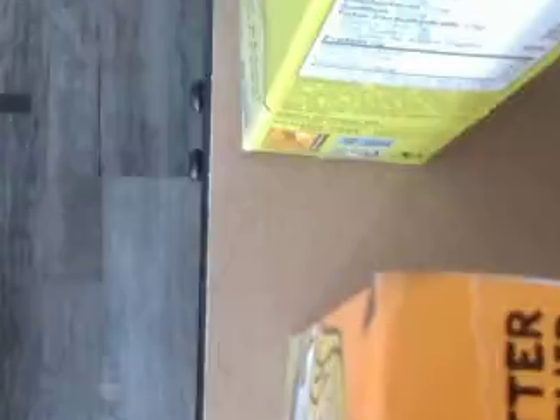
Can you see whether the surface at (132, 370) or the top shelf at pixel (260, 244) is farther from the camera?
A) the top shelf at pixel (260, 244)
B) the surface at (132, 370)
B)
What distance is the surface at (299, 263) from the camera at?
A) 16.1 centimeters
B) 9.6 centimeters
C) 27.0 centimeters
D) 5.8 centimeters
C)
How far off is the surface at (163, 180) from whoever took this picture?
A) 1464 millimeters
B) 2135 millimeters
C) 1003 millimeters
C)
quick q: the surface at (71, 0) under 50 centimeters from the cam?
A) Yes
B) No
B)
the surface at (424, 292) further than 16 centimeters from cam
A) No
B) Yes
A)
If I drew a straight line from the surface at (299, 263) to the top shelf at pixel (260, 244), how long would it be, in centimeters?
1.1 centimeters
